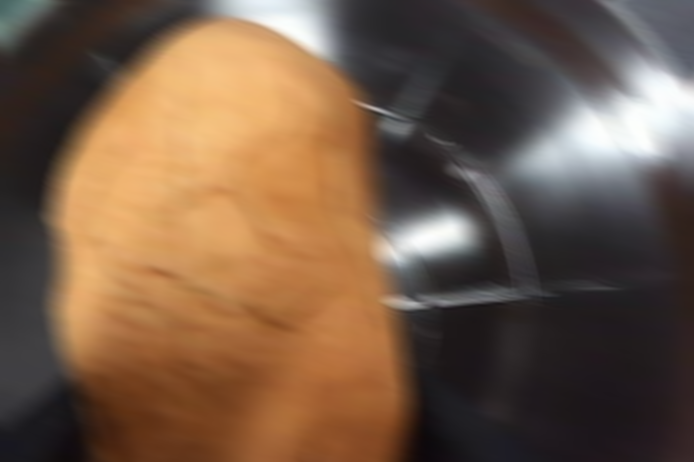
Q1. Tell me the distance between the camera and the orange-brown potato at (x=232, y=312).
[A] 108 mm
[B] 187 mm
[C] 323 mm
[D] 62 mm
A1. A

